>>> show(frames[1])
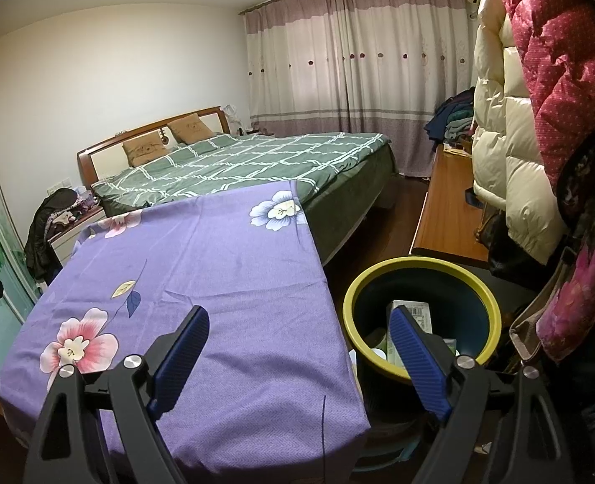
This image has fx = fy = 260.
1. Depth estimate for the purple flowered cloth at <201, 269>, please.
0.37 m
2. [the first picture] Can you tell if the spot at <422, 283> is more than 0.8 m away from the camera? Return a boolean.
false
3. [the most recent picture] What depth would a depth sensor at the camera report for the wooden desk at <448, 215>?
0.77 m
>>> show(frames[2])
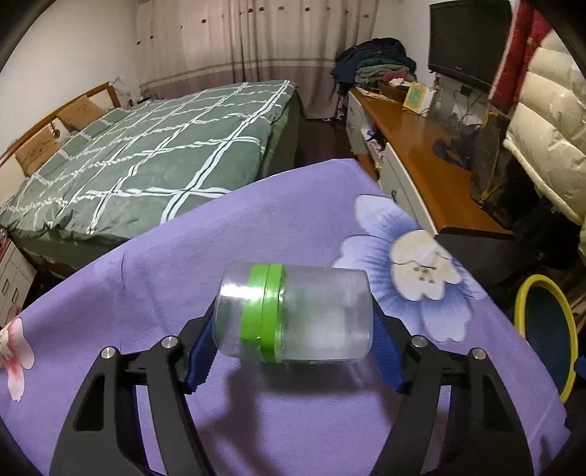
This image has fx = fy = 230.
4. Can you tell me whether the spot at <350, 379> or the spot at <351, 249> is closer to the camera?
the spot at <350, 379>
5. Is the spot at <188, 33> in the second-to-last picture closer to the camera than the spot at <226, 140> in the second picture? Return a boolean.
false
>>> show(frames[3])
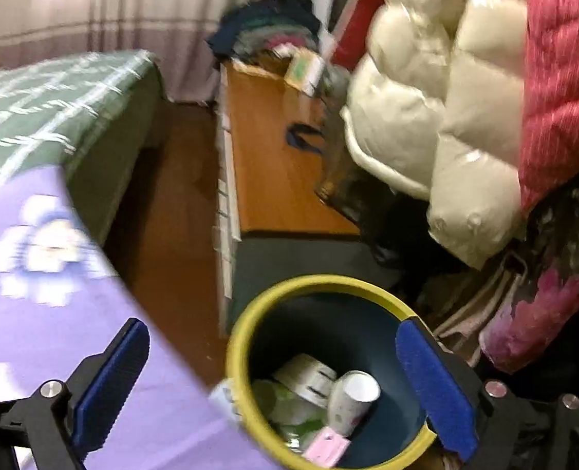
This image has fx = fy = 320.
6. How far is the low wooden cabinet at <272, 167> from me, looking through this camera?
0.80 m
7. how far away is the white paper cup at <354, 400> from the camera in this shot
0.37 m
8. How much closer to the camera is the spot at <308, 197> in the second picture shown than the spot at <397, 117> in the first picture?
2.33 m
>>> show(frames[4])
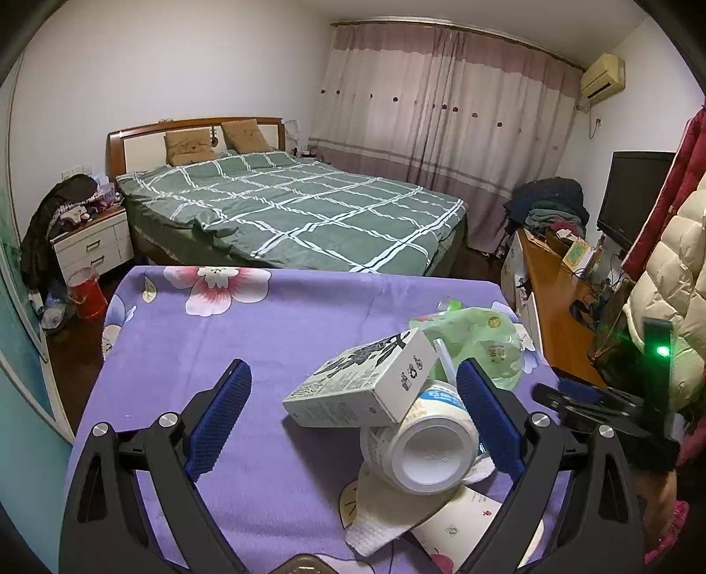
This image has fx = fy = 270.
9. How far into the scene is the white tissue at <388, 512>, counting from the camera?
0.14 m
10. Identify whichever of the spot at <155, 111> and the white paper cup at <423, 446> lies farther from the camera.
the spot at <155, 111>
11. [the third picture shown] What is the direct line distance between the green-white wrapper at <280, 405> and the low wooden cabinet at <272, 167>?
0.60 m
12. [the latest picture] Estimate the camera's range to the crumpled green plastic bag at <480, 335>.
0.29 m
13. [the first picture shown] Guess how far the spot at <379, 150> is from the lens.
1.81 m
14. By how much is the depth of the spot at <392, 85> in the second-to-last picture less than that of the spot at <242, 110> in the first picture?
2.95 m
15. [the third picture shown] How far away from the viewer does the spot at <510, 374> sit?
0.29 m
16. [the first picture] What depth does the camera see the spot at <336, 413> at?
0.17 m
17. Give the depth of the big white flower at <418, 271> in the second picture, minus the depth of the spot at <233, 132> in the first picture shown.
-3.10 m
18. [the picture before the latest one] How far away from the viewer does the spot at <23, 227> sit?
0.24 m
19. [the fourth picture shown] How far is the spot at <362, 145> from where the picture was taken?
2.91 m
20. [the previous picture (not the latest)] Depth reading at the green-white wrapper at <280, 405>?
0.35 m
